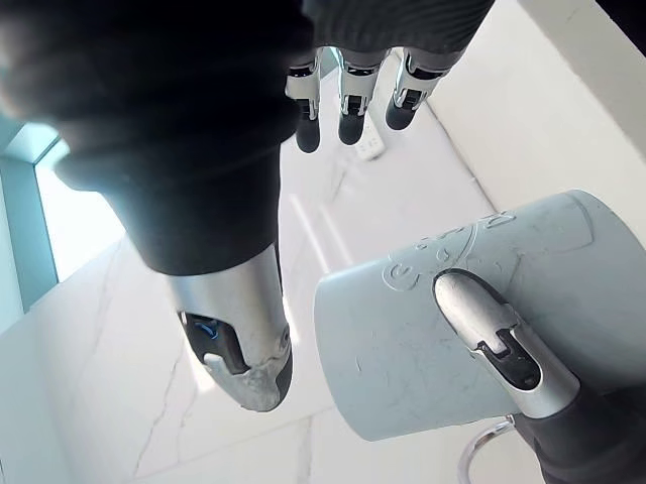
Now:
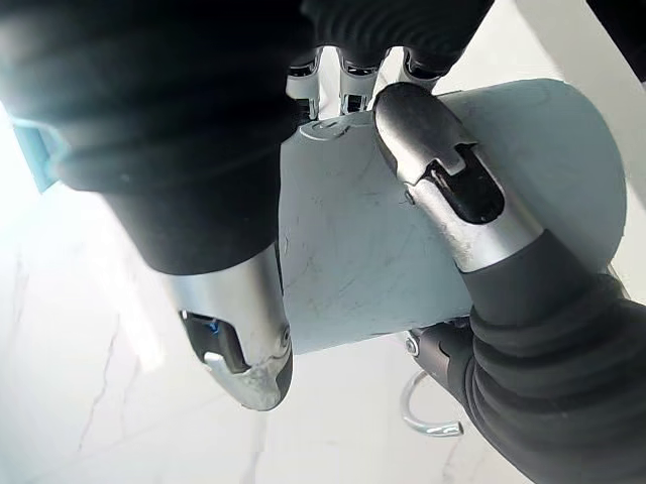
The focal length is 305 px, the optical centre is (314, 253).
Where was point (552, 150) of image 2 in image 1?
[644, 291]
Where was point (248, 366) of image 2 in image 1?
on the gripper
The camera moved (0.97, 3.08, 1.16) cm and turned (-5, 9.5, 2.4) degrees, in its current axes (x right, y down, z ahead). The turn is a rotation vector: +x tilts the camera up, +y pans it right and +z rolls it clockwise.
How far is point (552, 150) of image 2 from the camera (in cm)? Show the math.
Match in image 1: (644, 291)
Lens distortion: small
Corrected for the turn = (644, 291) rotated by (5, -9.5, -2.4) degrees = (550, 250)
Disparity in y = 250 - 150 = 100 px
Pixels from centre = 250 - 253 = -3 px
Depth = (focal length * move down - pixels from centre * move ahead) / disparity = (305 * 3.08 - (-3) * 1.16) / 100 = (939.4 - (-3.48)) / 100 = 942.88 / 100 = 9.4 cm
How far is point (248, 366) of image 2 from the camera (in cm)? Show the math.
Match in image 1: it moves with the camera, so can't triangulate
Depth by eye ~ 7.4 cm
